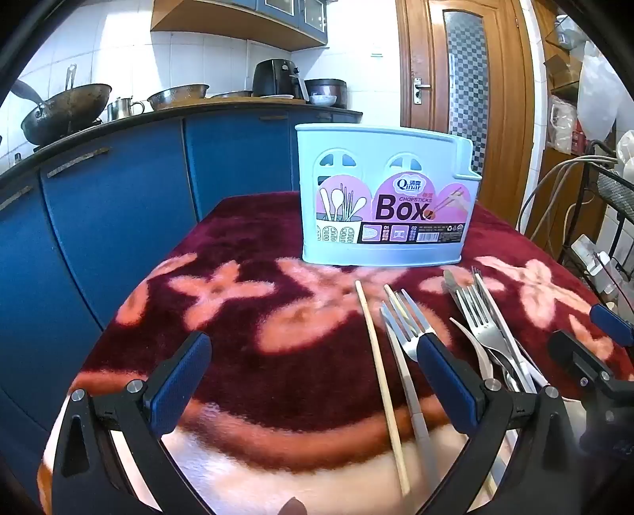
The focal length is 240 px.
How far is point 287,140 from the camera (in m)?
0.868

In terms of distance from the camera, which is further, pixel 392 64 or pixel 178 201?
pixel 392 64

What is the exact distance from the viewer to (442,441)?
0.295 feet

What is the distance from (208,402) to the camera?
0.114 meters

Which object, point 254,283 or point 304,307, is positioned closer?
point 304,307

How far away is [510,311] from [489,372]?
0.286 feet

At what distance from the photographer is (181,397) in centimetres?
7.0

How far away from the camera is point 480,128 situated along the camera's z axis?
41.43 inches

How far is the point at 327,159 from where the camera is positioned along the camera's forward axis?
0.198 metres

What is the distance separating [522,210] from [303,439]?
1.729 m

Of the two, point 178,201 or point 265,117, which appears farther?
point 265,117

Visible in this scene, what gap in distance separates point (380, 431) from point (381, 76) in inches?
67.47

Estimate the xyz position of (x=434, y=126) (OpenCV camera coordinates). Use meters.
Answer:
(0.729, -0.848, 1.195)

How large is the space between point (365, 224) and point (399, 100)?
1.480 meters

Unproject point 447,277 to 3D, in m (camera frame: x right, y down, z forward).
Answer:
(0.118, 0.012, 0.197)

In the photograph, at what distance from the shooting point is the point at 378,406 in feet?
0.376

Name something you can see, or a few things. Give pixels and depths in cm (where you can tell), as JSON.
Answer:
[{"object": "wok", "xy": [63, 111]}, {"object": "red flowered cloth", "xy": [238, 337], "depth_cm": 15.8}, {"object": "fork", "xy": [487, 329], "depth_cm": 14.0}, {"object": "wooden chopstick", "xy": [380, 376], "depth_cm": 12.9}]

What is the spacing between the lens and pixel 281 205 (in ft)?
1.394
